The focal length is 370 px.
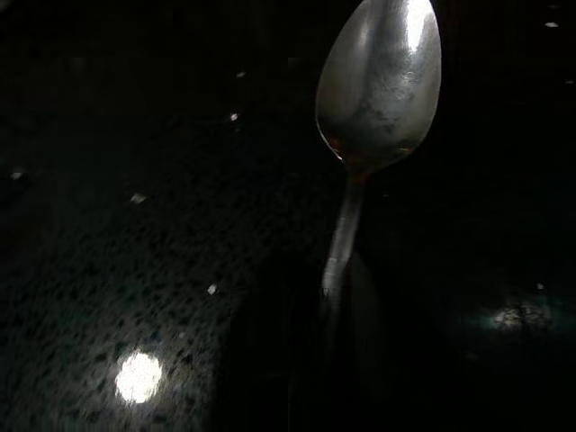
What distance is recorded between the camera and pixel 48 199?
0.132 m

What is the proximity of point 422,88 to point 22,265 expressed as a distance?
0.140 meters

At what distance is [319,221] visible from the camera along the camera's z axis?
11.3 centimetres

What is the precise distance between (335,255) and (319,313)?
20mm

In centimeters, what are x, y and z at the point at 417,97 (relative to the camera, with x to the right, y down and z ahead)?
(3.8, -3.2, 10.7)

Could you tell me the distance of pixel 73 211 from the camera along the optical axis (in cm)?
13.2

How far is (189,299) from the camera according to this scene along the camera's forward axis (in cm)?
10.8

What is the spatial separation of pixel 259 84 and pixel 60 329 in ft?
0.349

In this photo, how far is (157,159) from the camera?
130 mm

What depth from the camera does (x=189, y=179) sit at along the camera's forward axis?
0.129 metres

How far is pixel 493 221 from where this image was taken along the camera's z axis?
108 mm

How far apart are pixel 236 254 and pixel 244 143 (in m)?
0.039

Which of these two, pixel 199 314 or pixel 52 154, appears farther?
pixel 52 154

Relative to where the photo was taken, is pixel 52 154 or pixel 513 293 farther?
pixel 52 154

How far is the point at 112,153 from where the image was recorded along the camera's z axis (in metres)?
0.138

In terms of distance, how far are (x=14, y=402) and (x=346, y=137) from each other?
12.1 centimetres

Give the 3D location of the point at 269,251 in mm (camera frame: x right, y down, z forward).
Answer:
(-6, 13, 110)

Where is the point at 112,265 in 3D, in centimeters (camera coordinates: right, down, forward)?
(-6.0, 2.0, 12.4)

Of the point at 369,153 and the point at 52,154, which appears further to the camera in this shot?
the point at 52,154

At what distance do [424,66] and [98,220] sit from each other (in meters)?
0.120

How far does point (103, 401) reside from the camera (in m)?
0.101
